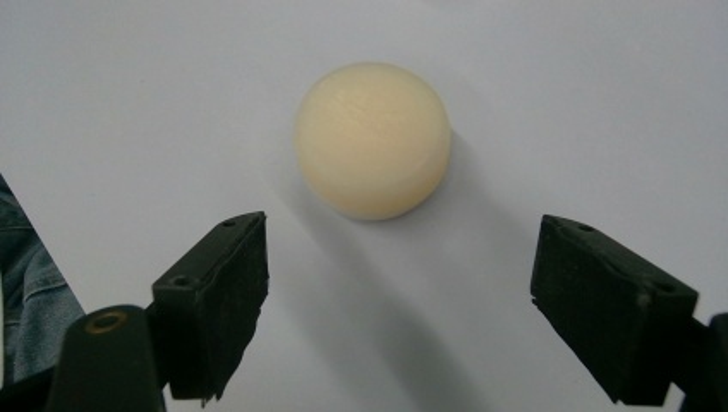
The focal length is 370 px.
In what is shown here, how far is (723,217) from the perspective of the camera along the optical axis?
0.17 metres

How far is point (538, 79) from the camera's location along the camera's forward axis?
192 mm

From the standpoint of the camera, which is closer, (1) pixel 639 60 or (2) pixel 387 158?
(2) pixel 387 158

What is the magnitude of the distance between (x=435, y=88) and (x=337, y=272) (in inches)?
4.14

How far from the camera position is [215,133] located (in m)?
0.19

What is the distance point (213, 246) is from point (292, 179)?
0.10 m

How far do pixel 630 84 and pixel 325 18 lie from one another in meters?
0.17

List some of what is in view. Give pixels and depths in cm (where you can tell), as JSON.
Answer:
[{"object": "soap", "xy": [373, 139], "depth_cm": 14.9}, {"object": "denim sleeve", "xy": [23, 284]}]

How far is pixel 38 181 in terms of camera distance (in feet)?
0.59

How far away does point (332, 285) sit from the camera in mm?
163

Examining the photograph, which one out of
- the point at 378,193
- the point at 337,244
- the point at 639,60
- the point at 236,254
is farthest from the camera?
the point at 639,60

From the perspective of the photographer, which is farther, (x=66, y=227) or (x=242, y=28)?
(x=242, y=28)

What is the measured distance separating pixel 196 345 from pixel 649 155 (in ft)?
0.68

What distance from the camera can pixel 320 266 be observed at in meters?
0.17

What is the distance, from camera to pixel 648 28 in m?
0.20

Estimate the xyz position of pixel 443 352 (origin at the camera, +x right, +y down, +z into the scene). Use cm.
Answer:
(3.3, 6.1, 15.4)

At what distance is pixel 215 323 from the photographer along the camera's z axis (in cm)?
6.8

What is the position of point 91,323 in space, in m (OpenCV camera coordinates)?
(-0.045, 0.020, 0.062)
